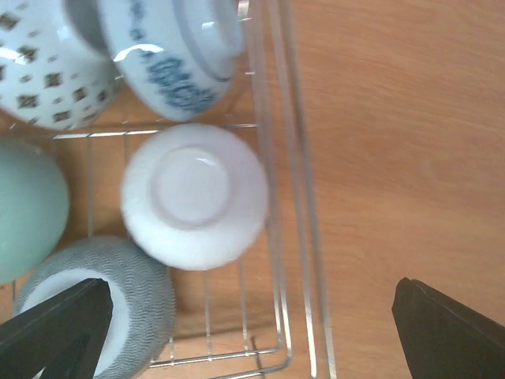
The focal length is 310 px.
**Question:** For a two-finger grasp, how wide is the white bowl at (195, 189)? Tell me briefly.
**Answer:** I'd put it at 10.6 cm.

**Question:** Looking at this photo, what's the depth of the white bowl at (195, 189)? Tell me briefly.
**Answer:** Approximately 20.9 cm.

